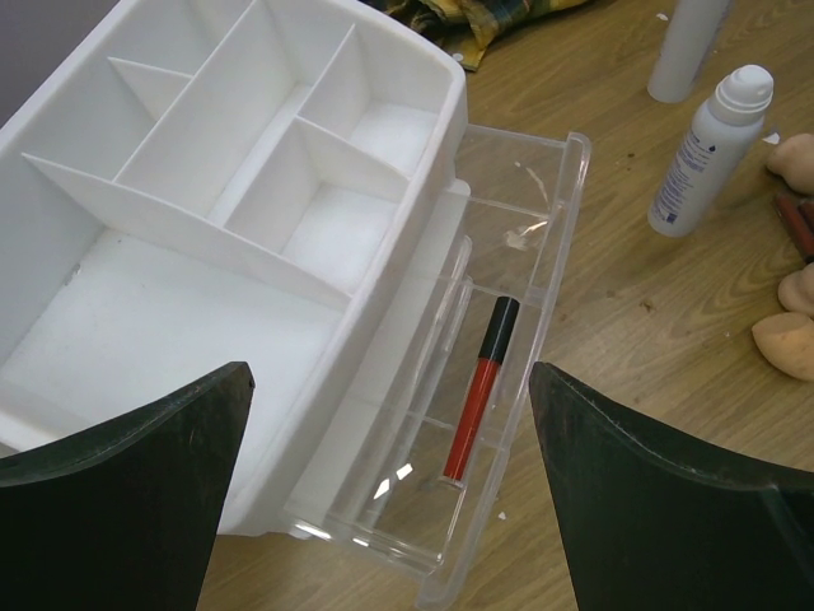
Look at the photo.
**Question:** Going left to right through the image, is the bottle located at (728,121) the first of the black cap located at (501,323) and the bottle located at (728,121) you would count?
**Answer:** no

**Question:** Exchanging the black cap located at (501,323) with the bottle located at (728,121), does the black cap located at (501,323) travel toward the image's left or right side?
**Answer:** right

